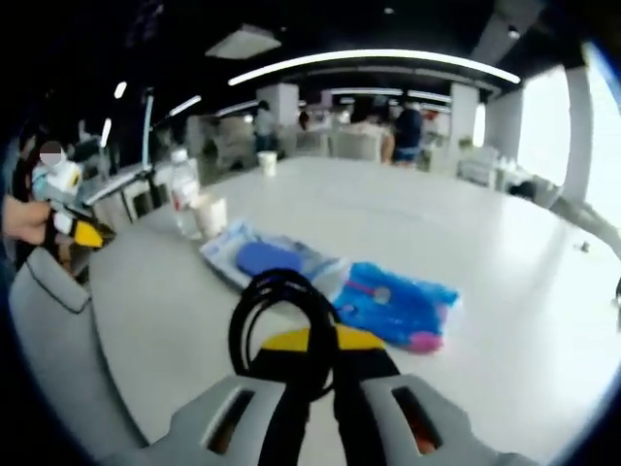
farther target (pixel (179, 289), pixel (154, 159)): Pixel (154, 159).
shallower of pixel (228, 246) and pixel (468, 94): Pixel (228, 246).
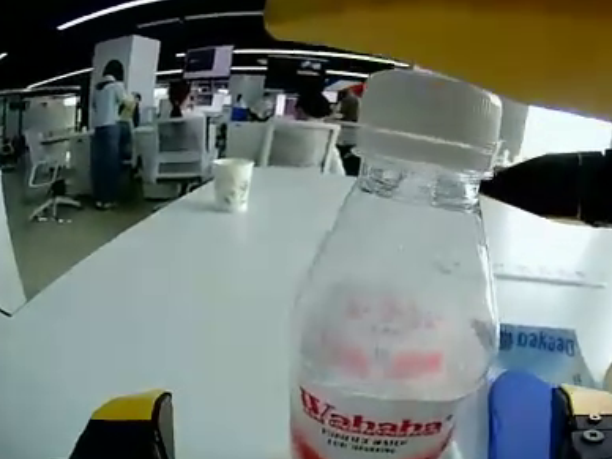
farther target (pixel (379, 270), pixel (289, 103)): Pixel (289, 103).
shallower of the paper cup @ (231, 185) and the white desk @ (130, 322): The white desk.
